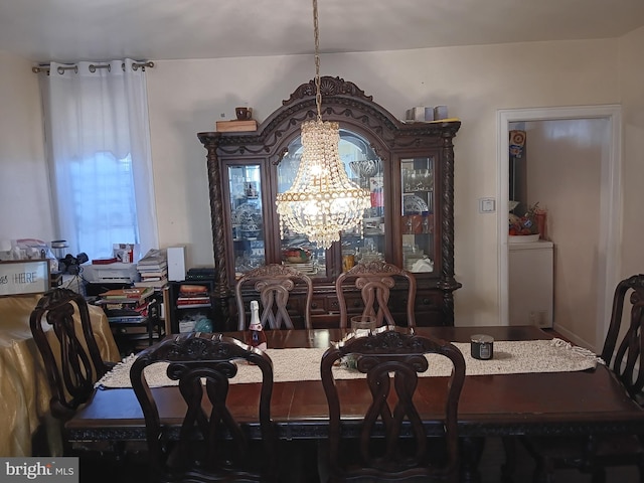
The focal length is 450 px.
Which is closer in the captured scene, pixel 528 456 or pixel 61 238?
pixel 528 456

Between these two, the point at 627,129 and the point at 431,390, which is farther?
the point at 627,129

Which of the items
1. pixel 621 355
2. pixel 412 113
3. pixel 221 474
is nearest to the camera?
pixel 221 474

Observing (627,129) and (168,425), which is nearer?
(168,425)

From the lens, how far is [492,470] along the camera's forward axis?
203cm

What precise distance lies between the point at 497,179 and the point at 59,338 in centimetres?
297

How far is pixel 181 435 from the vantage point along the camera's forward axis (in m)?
1.45

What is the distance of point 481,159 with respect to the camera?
3.37m

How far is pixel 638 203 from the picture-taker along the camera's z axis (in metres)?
3.10

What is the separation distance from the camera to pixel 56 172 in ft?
11.0

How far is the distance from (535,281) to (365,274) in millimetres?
2387

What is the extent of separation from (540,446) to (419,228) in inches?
66.7

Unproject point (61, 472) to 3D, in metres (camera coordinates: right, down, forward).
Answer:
(-1.05, 0.93, 1.82)

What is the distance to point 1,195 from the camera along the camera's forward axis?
9.65 ft

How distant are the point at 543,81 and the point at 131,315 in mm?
3355

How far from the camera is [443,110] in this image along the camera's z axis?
314 cm

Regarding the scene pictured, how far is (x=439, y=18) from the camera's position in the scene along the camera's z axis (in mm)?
2688

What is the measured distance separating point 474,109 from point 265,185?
1646 millimetres

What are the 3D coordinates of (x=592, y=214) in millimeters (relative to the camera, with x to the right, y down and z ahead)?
(2158, -213, 3604)

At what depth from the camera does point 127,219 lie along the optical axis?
3430mm

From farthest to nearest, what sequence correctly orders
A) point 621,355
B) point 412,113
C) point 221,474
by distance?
point 412,113, point 621,355, point 221,474

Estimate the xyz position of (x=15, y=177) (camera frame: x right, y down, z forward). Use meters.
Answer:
(-2.09, -0.44, 3.08)

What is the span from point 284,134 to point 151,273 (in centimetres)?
136
